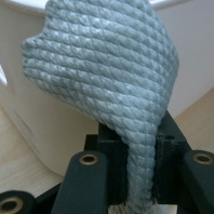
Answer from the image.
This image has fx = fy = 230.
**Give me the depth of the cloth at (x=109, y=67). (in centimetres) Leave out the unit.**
7.5

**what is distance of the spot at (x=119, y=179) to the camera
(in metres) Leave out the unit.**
0.081

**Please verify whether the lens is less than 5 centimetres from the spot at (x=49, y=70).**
No.

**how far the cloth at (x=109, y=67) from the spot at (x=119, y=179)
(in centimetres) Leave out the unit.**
3.9

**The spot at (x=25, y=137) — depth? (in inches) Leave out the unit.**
7.7

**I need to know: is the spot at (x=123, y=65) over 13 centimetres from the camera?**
No.

